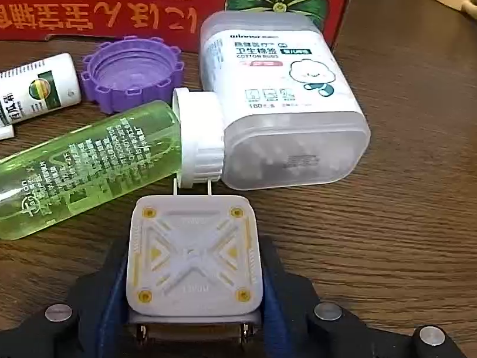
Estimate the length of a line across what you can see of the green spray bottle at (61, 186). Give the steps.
Physical size ≈ 3.0 cm
Endpoints: (48, 141), (70, 216)
Size in pixels = √((70 − 48)² + (216 − 141)²) = 78 px
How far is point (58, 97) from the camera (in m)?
0.17
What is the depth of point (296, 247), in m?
0.14
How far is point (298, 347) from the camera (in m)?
0.07
